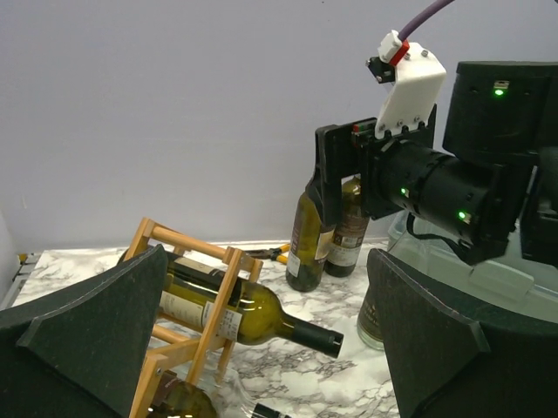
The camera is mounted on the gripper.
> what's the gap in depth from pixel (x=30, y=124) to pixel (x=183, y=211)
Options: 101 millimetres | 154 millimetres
154 millimetres
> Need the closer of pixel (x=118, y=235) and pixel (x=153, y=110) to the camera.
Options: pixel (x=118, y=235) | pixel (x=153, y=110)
pixel (x=153, y=110)
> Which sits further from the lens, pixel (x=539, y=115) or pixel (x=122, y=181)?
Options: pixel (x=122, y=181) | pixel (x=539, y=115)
pixel (x=122, y=181)
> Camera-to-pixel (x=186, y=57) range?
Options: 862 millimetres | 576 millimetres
576 millimetres
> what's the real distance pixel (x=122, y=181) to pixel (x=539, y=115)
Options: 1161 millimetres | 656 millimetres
656 millimetres
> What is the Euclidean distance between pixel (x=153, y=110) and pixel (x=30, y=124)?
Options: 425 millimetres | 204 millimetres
204 millimetres
